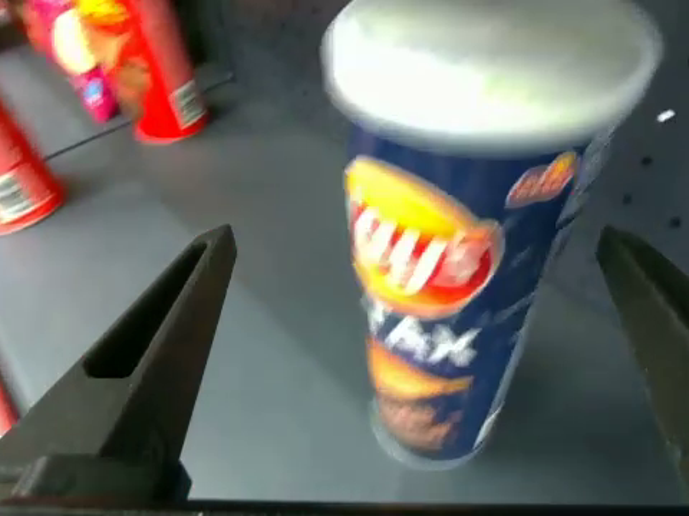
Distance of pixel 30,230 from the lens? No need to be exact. 37 centimetres
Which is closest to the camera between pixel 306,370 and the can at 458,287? the can at 458,287
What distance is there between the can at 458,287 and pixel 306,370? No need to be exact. 18 centimetres
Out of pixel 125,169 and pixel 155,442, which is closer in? pixel 155,442
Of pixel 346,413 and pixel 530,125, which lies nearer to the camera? pixel 530,125
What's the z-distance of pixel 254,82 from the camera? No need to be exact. 49 centimetres
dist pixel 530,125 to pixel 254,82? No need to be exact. 45 centimetres
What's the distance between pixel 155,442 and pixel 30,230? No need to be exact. 36 centimetres
